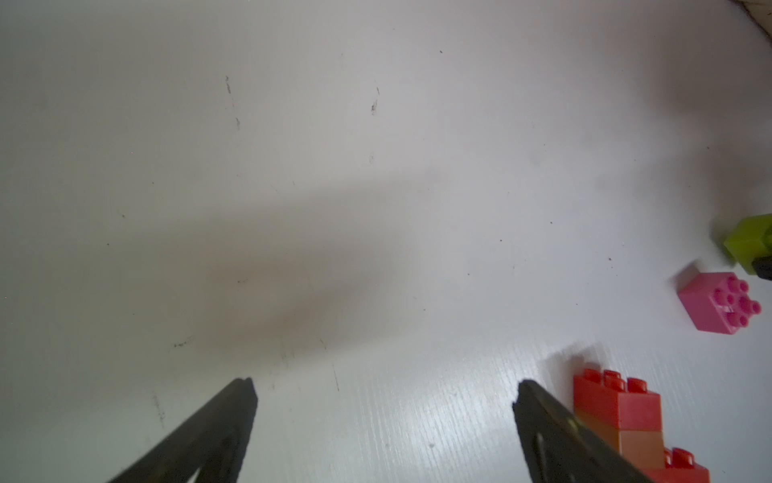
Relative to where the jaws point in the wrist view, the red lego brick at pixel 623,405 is seven centimetres down.
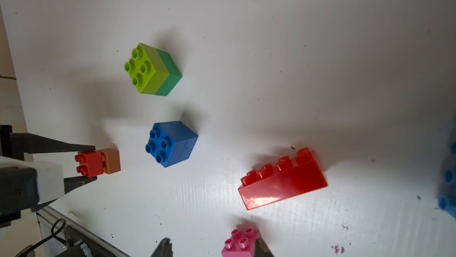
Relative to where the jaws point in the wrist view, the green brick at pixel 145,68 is eight centimetres up.
